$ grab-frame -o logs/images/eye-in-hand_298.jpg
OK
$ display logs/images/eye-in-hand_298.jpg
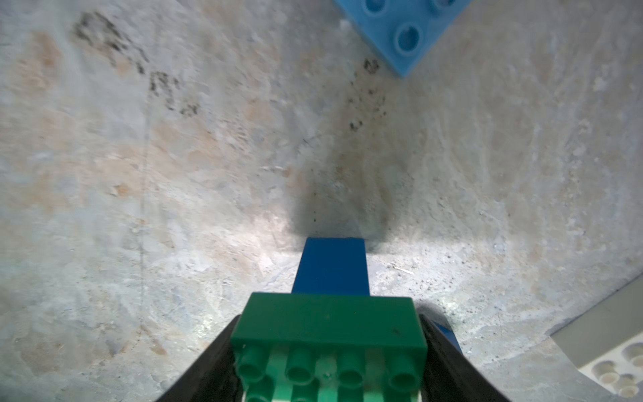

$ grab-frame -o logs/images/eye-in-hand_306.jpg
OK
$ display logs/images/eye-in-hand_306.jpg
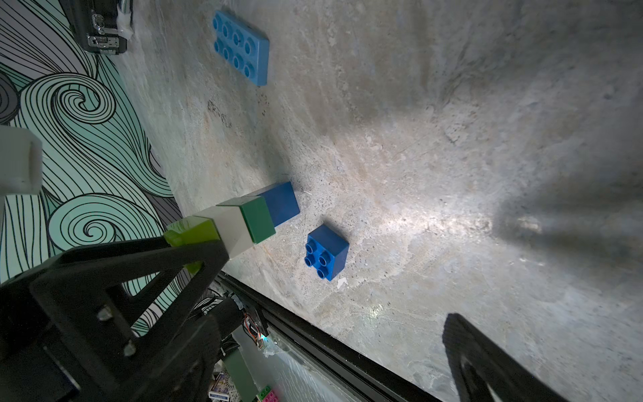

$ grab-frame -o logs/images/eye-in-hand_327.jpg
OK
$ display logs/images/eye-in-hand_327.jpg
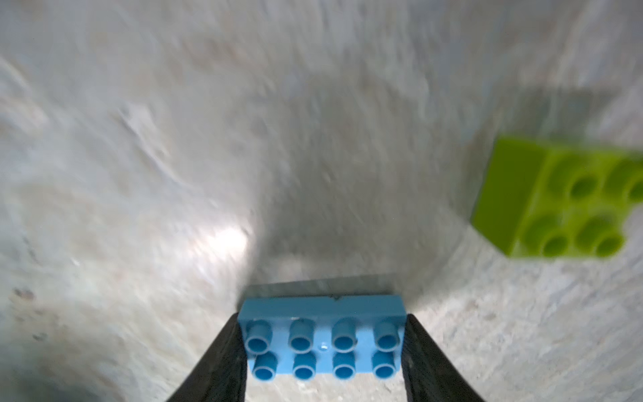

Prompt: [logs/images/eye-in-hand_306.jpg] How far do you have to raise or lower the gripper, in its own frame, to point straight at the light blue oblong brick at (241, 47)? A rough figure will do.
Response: Up 0.11m

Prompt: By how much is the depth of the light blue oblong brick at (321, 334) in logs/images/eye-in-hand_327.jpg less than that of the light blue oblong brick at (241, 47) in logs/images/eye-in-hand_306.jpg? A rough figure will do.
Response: 0.09m

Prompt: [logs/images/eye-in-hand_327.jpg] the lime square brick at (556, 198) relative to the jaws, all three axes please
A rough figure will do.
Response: Right 0.06m, up 0.06m, back 0.01m

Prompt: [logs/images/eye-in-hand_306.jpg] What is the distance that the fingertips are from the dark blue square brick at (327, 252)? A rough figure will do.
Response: Around 0.09m

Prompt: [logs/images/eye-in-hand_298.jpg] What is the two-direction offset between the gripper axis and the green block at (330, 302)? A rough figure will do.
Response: Right 0.00m, up 0.02m

